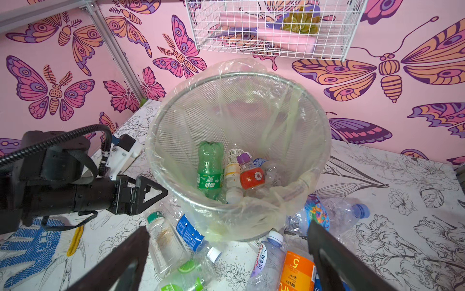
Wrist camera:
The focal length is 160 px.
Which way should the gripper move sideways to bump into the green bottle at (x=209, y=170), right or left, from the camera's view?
Left

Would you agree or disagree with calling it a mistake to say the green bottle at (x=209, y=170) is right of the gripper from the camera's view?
Agree

